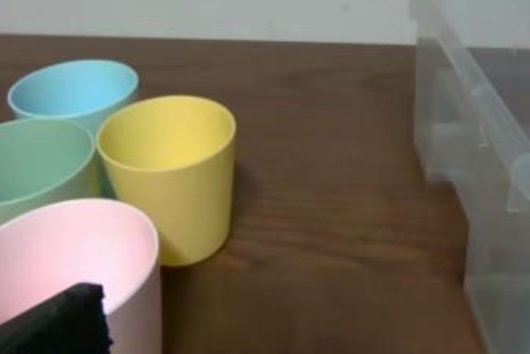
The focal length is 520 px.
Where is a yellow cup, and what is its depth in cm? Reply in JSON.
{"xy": [165, 140], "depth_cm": 33.2}
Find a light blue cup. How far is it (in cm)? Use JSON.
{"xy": [76, 91], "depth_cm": 35.8}
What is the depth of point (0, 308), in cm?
21.8
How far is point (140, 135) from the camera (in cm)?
31.9
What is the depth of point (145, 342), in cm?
22.5
